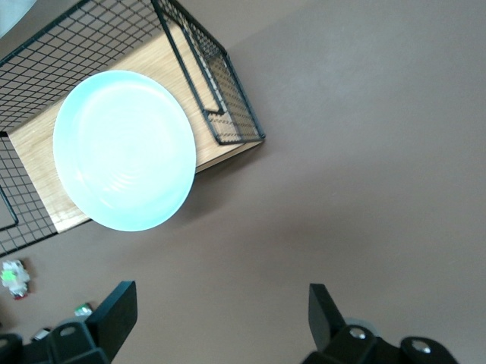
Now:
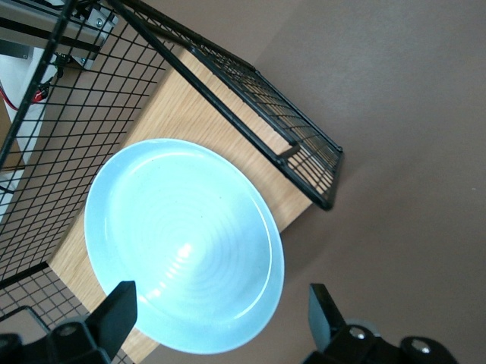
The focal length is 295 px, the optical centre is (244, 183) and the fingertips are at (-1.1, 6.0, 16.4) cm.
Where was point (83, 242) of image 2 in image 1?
[48, 127]
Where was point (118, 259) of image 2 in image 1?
[73, 149]
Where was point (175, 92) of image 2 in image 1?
[162, 48]
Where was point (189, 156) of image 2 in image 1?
[155, 94]
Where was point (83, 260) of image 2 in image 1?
[42, 141]
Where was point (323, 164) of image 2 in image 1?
[238, 131]
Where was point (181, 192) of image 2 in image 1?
[141, 116]
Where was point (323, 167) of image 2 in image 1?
[236, 132]
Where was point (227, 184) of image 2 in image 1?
[174, 122]
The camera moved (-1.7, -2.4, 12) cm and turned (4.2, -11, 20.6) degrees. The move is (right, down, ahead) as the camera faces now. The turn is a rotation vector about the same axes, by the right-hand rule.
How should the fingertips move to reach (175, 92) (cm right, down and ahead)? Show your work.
Same point in image 1: (162, 48)
Lens distortion: small, but the point shifts too little to triangulate reliably
Estimated depth ≈ 23.0 cm
Right of the camera = (x − centre x) × depth ÷ focal length = (175 − 244) × 23.0 ÷ 295 = -5.4 cm
Down from the camera = (y − centre y) × depth ÷ focal length = (92 − 183) × 23.0 ÷ 295 = -7.1 cm
From the fingertips = (right, down, depth) − fingertips = (-5.4, -7.1, 23.0) − (-1.1, 6.0, 16.4) = (-4.3, -13.1, 6.6) cm
Is that point where the fingertips would close? no
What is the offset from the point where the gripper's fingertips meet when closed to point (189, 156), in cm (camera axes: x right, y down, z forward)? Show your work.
Same point in image 1: (155, 94)
Lens distortion: small
With the camera's turn undone = (155, 94) rotated by (-4.2, 11, -20.6) degrees = (194, 145)
Disparity in y = 145 − 156 = -11 px
Pixels from centre = 145 − 183 = -38 px
Depth = (focal length × move down − pixels from centre × move ahead) ÷ disparity = (295 × (-2.4) − (-38) × 12) ÷ (-11) = (-708 − (-456)) ÷ (-11) = -252 ÷ (-11) = 22.9 cm
Right of the camera = (x − centre x) × depth ÷ focal length = (189 − 244) × 22.9 ÷ 295 = -4.3 cm
Down from the camera = (y − centre y) × depth ÷ focal length = (156 − 183) × 22.9 ÷ 295 = -2.1 cm
From the fingertips = (right, down, depth) − fingertips = (-4.3, -2.1, 22.9) − (-1.1, 6.0, 16.4) = (-3.2, -8.1, 6.5) cm
Is that point where the fingertips would close? no
